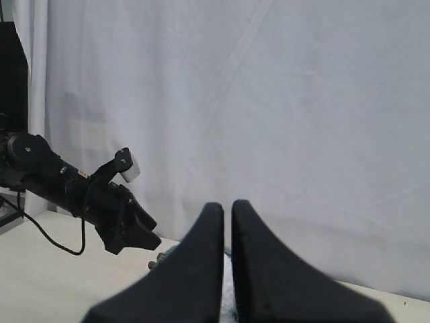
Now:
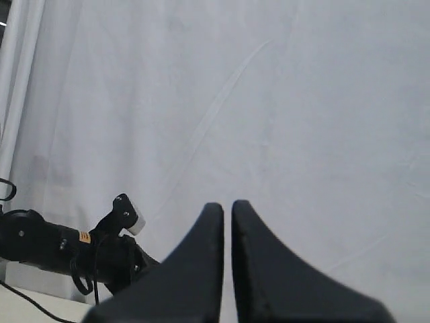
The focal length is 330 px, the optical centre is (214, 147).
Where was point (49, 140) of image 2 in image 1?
[77, 76]
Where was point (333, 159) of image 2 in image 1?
[388, 87]
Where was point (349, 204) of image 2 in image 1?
[402, 139]
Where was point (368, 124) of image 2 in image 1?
out of view
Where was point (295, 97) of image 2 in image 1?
[346, 15]
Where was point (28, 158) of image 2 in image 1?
[60, 95]
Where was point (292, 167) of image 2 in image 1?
[339, 98]
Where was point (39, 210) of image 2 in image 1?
[77, 147]
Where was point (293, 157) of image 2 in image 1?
[341, 86]
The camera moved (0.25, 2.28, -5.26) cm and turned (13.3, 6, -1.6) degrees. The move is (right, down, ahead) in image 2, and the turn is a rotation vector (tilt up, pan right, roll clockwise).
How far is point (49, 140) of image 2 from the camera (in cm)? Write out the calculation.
In image 1: (77, 76)
Lens distortion: small
Corrected for the turn = (77, 76) rotated by (-13.3, -6, 1.6) degrees = (39, 148)
Disparity in x = 39 - 49 = -10 px
Pixels from centre = 39 - 214 = -175 px
Depth = (focal length · move right - pixels from centre · move ahead) / disparity = (330 · 0.25 - (-175) · (-5.26)) / (-10) = (82.5 - 920.5) / (-10) = -838 / (-10) = 83.8 cm
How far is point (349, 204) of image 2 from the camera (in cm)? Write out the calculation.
In image 1: (402, 139)
Lens distortion: small
Corrected for the turn = (402, 139) rotated by (-13.3, -6, 1.6) degrees = (361, 220)
Disparity in y = 220 - 204 = 16 px
Pixels from centre = 220 - 147 = 73 px
Depth = (focal length · move down - pixels from centre · move ahead) / disparity = (330 · 2.28 - 73 · (-5.26)) / 16 = (752.4 - (-383.98)) / 16 = 1136.38 / 16 = 71.0 cm
